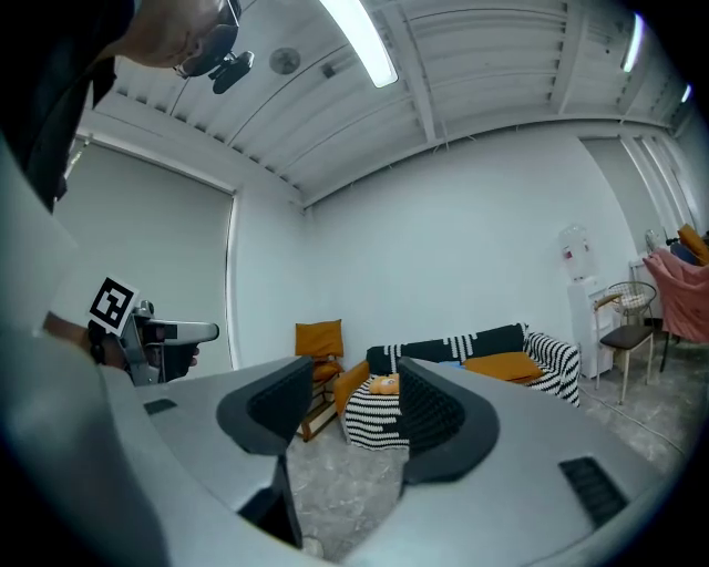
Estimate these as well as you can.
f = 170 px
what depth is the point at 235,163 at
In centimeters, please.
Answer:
128.3 cm
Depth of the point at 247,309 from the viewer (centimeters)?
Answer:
127.8 cm
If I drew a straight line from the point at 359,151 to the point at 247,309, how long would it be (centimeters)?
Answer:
204.8 cm
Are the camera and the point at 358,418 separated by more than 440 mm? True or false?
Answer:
True
